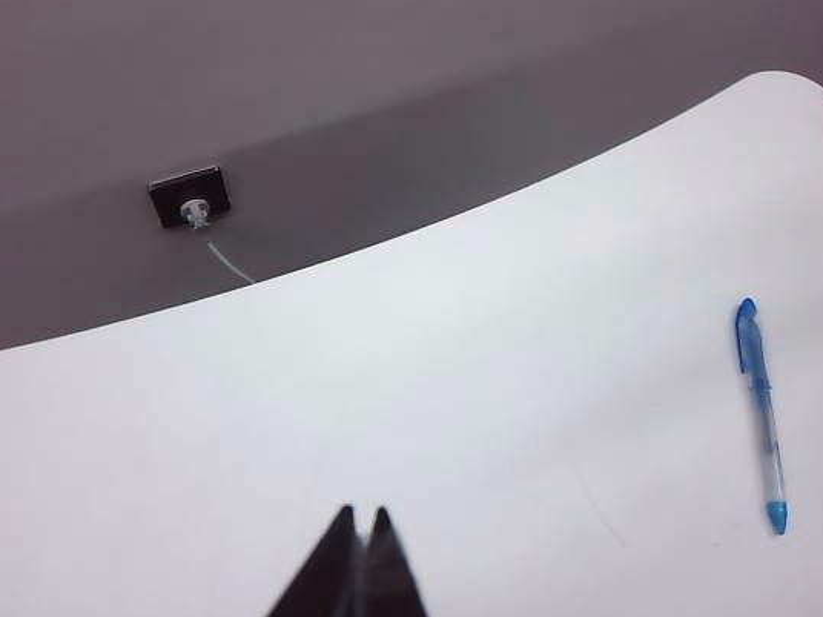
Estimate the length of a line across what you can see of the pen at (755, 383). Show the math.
True span ~ 14.7 cm
Edges: (741, 302), (783, 532)
Apparent span = sqrt((783 - 741)**2 + (532 - 302)**2) = 234 px
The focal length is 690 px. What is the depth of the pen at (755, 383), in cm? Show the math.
Depth = focal length * true span / apparent span = 690 * 14.7 / 234 = 43.3 cm
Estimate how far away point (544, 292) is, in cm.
47.5
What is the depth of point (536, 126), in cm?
105.7
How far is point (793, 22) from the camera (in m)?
1.127
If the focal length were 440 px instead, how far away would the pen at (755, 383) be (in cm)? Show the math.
Depth = focal length * true span / apparent span = 440 * 14.7 / 234 = 27.6 cm
